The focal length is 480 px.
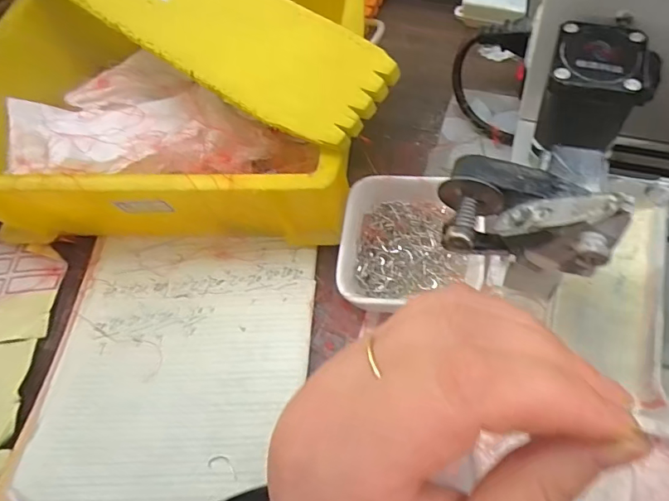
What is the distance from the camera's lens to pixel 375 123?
34.0 centimetres

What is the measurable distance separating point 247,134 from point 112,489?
0.692 feet

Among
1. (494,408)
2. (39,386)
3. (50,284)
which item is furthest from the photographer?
(50,284)

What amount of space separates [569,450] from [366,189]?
0.204 metres

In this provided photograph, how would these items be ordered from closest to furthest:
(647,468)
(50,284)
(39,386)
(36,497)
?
(647,468) → (36,497) → (39,386) → (50,284)

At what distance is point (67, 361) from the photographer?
12.14 inches

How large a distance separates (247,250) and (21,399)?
0.144 meters

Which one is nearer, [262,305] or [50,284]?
[262,305]

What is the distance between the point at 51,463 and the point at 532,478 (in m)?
0.256

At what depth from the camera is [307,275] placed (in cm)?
30.4

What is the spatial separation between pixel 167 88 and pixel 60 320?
6.92 inches

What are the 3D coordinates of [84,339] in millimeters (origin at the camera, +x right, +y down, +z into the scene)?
(-142, 50, 309)

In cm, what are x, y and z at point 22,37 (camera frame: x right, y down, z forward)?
(-21.1, -14.9, 36.0)

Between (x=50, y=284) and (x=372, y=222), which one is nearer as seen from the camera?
(x=372, y=222)

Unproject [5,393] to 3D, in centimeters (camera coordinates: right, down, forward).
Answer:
(-18.0, 7.8, 30.7)

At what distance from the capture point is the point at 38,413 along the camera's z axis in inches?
11.71

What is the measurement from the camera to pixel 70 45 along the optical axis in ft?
1.297

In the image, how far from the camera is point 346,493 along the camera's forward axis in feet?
0.355

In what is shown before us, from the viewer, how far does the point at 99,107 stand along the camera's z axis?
0.345 meters

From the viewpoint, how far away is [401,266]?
11.14 inches

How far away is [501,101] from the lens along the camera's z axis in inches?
13.30

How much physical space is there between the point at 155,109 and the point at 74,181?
91mm

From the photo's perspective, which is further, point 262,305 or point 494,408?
point 262,305
